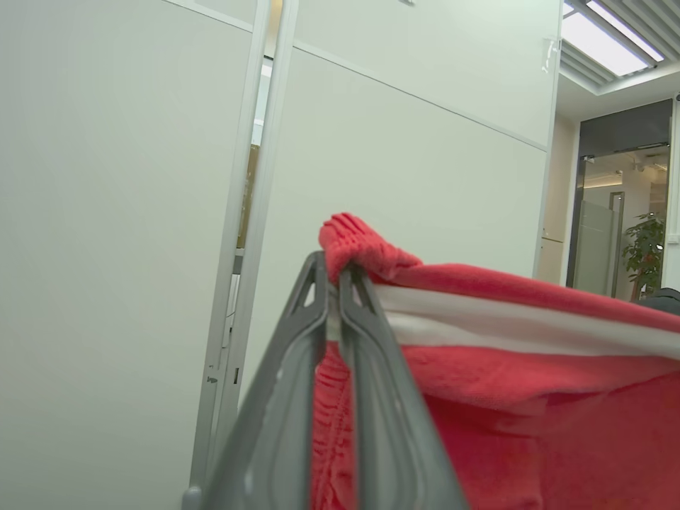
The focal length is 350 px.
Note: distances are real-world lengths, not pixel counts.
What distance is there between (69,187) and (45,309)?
22.8cm

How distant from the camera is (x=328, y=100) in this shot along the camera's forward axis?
835 mm

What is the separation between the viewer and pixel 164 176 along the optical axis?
676 mm

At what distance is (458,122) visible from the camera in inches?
40.57

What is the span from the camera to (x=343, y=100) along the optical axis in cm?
85.5

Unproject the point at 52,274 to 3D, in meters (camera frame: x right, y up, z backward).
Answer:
(-0.521, -0.036, -0.596)

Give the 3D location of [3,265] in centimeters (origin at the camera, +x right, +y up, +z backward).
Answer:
(-58.6, -2.0, -56.0)

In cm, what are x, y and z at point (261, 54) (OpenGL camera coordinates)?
(-17.4, 45.3, -74.9)

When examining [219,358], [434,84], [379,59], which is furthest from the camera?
[434,84]

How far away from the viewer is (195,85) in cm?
69.3

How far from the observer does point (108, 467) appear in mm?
658

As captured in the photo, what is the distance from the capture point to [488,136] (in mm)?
1094

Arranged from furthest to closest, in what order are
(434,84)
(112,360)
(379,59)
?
(434,84)
(379,59)
(112,360)

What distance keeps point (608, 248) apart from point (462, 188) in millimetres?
3403

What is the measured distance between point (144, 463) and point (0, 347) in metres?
0.35

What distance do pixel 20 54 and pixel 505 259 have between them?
1316 millimetres

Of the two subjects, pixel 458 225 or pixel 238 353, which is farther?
pixel 458 225

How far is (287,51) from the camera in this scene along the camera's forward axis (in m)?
0.78

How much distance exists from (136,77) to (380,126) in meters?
0.57

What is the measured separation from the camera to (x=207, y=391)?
0.74m

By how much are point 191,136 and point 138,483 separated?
72.3 centimetres

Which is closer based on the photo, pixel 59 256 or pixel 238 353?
pixel 59 256

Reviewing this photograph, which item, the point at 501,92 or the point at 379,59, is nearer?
the point at 379,59
